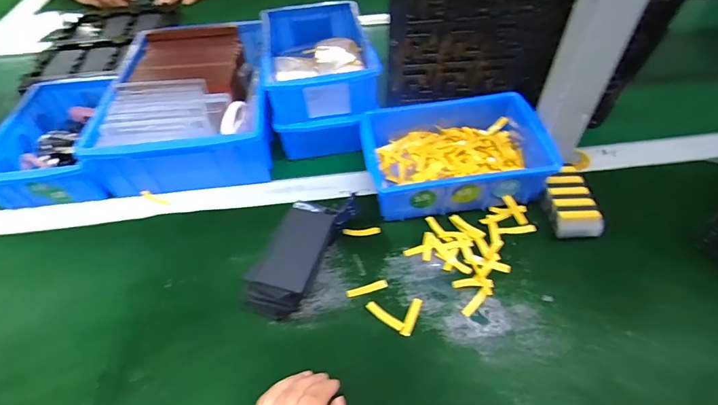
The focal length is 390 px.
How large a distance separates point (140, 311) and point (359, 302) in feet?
0.696

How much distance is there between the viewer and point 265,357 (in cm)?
34.9

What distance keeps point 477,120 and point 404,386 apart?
322 millimetres

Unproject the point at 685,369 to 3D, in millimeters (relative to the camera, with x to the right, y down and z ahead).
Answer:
(288, 147, 341)

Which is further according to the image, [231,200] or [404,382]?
[231,200]

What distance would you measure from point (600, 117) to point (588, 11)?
0.602 ft

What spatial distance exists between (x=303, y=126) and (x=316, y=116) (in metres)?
0.020

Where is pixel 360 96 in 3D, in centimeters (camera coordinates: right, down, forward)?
(0.1, -12.4, 46.2)

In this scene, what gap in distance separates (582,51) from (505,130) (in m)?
0.145

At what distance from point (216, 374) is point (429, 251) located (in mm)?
231

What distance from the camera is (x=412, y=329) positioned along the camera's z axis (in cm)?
35.9

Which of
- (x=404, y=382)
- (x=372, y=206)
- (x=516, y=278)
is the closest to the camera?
(x=404, y=382)

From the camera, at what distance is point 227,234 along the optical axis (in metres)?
0.452

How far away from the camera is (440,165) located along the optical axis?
1.493ft

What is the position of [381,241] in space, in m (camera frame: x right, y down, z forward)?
(0.025, 0.043, 0.431)

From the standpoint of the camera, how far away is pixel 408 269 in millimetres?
403

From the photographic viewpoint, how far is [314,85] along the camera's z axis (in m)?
0.438

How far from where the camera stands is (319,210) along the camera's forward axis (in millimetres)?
374

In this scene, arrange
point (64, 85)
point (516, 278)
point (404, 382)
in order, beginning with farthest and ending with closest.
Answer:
point (64, 85) > point (516, 278) > point (404, 382)

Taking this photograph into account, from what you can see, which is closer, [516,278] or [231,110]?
[516,278]

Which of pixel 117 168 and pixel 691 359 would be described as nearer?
pixel 691 359

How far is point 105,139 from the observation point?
0.451 metres

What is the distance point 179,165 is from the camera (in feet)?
1.531
